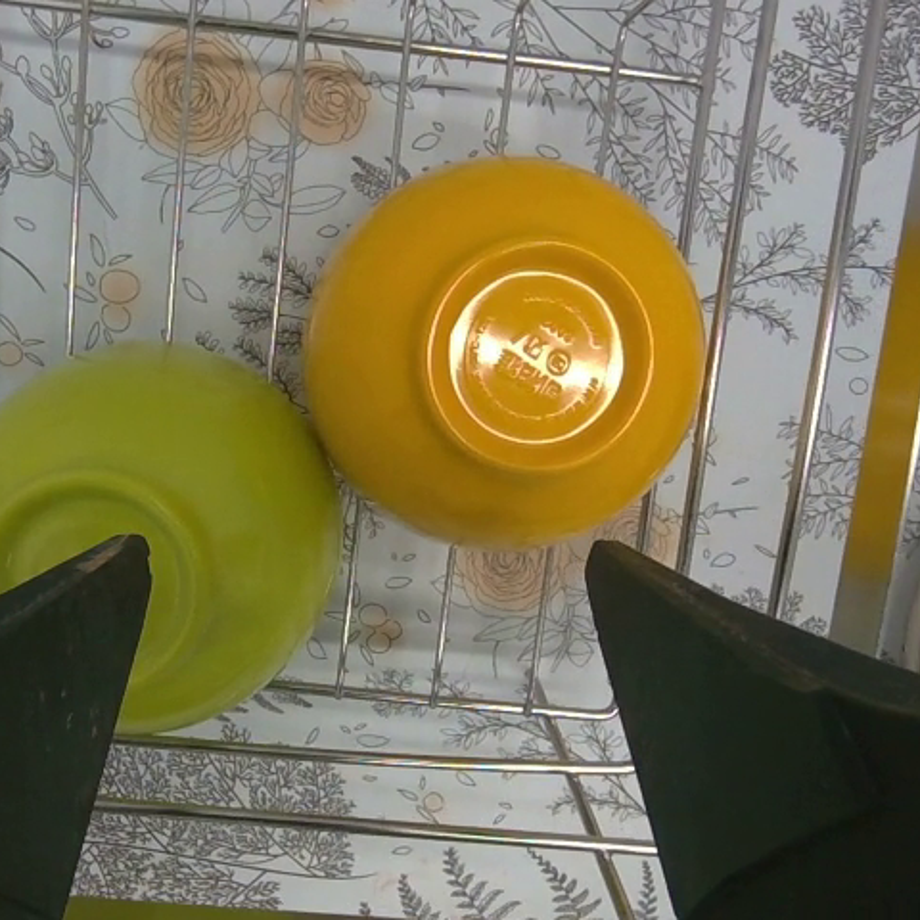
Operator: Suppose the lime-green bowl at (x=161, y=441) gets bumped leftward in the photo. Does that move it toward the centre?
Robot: no
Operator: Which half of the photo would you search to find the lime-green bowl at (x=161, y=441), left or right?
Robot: left
